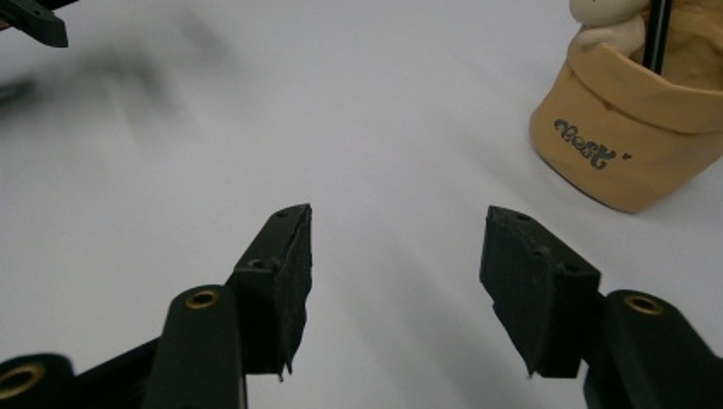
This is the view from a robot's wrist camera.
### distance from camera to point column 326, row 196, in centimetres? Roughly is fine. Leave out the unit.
22

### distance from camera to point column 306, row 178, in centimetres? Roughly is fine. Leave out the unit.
24

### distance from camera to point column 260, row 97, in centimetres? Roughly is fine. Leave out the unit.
29

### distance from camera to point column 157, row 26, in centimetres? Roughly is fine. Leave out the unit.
39

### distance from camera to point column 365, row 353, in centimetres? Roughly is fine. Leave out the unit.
17

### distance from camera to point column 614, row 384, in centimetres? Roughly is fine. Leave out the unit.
6

